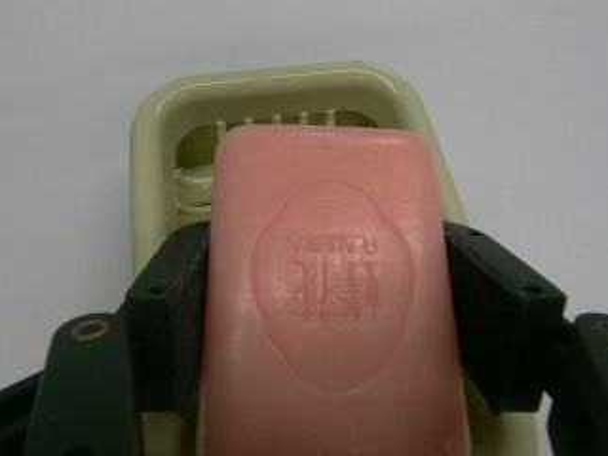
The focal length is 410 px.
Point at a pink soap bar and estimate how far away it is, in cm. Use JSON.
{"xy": [331, 369], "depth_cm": 6.8}
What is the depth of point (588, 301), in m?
0.134
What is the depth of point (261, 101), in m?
0.125
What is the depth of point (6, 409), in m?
0.061
